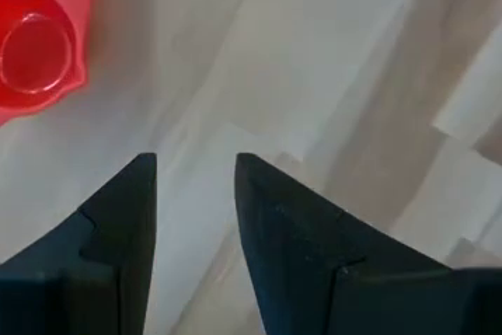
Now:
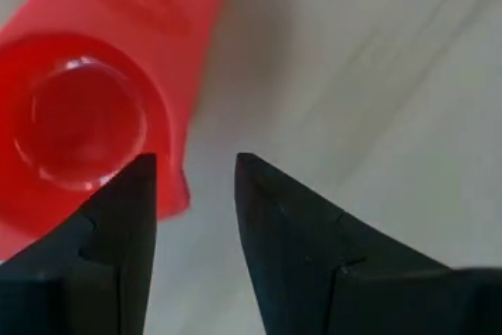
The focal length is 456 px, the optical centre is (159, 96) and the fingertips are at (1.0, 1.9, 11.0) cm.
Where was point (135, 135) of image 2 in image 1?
[64, 62]
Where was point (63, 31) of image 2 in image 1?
out of view
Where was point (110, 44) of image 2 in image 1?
out of view
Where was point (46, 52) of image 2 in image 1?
[12, 8]
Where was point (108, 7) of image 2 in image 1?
out of view
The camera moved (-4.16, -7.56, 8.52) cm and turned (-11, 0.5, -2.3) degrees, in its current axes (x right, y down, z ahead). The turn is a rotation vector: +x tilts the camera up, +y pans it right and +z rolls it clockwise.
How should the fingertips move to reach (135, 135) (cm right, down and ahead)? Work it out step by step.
In image 1: (64, 62)
Lens distortion: small
Without the rotation = (64, 62) rotated by (11, -0.5, 2.3) degrees = (60, -33)
Shift in y = -33 - 135 = -168 px
Pixels from centre = -33 - 96 = -129 px
Depth = (focal length * move down - pixels from centre * move ahead) / shift = (456 * (-7.56) - (-129) * 8.52) / (-168) = (-3447.36 - (-1099.08)) / (-168) = -2348.28 / (-168) = 14.0 cm
Right of the camera = (x - centre x) * depth / focal length = (135 - 159) * 14.0 / 456 = -0.7 cm
Down from the camera = (y - centre y) * depth / focal length = (135 - 96) * 14.0 / 456 = 1.2 cm
Offset = (right, down, depth) - fingertips = (-0.7, 1.2, 14.0) - (1.0, 1.9, 11.0) = (-1.7, -0.7, 3.0) cm
Between the fingers? no
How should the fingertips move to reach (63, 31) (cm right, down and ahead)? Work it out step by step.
In image 1: out of view, so can't triangulate
Depth ≈ 11.0 cm
Right of the camera = (x - centre x) * depth / focal length = (63 - 159) * 11.0 / 456 = -2.3 cm
Down from the camera = (y - centre y) * depth / focal length = (31 - 96) * 11.0 / 456 = -1.6 cm
Offset = (right, down, depth) - fingertips = (-2.3, -1.6, 11.0) - (1.0, 1.9, 11.0) = (-3.3, -3.5, 0.0) cm
Between the fingers? no
